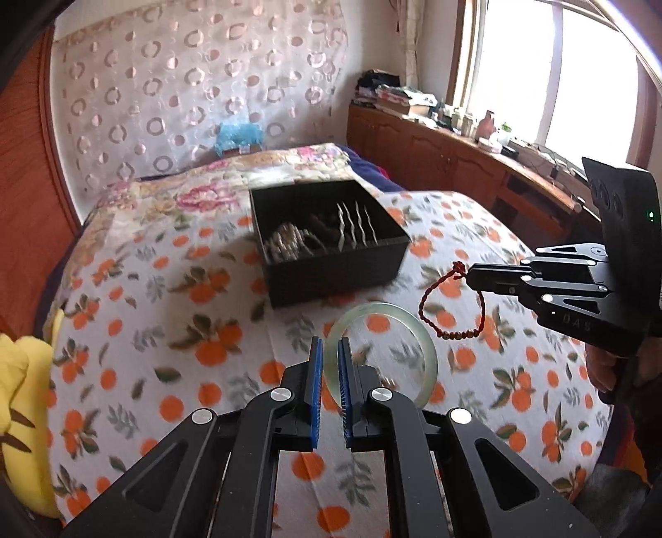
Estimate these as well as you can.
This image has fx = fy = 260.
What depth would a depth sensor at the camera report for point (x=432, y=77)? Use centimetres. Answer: 140.6
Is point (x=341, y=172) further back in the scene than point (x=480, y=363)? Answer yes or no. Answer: Yes
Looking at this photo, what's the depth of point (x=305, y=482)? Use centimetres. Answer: 12.7
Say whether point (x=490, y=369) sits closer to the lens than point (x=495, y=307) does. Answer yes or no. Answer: Yes
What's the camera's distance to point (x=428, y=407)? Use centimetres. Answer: 16.7
